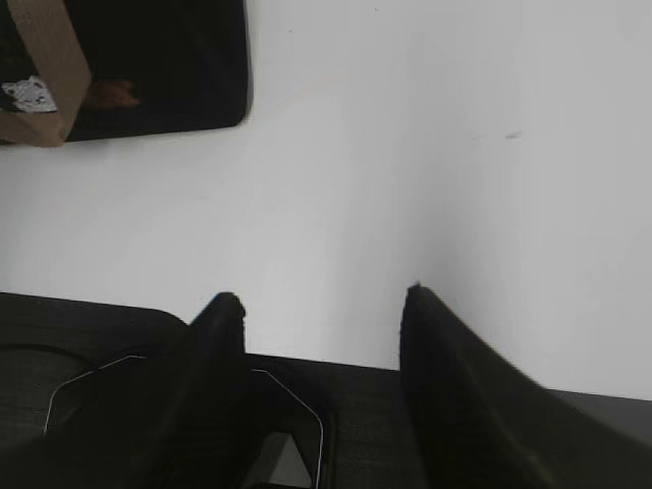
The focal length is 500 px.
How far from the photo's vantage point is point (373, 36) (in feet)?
1.318

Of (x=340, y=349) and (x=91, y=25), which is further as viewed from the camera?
(x=340, y=349)

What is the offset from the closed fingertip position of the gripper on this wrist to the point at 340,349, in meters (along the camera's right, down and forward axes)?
(0.010, 0.065, 0.241)

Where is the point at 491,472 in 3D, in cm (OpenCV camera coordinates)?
(2.1, 3.2, 6.6)

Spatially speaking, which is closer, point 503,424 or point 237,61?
point 503,424

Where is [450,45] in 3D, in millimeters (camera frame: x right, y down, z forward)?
(97, -142, 397)

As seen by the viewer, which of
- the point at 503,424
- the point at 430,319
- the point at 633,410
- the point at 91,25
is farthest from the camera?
the point at 633,410

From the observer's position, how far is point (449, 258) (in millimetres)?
369

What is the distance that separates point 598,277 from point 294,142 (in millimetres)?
244

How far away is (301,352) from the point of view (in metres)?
0.364

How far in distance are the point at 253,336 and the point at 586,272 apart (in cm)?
24.5

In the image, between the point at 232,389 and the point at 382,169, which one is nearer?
the point at 232,389

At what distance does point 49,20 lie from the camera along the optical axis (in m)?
0.256

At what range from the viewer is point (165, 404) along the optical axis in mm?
73

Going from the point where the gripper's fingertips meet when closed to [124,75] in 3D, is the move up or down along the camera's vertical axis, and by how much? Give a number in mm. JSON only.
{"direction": "up", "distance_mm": 119}

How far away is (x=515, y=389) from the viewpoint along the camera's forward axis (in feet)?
0.257

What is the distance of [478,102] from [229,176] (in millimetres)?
201

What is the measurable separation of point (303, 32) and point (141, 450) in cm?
39.1

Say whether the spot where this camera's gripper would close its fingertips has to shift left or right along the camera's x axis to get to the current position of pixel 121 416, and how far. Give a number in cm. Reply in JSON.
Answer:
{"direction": "left", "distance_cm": 2.7}

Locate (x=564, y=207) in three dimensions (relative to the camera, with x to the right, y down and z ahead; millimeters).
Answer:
(174, -14, 370)

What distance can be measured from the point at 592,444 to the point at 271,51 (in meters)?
0.389

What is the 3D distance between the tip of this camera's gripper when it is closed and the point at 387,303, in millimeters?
251

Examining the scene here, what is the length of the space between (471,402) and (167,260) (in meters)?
0.339

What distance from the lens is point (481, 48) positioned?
1.295ft

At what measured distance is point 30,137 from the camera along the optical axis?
345 millimetres

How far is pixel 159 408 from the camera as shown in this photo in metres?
0.072

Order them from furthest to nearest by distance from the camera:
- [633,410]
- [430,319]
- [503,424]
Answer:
[633,410] → [430,319] → [503,424]
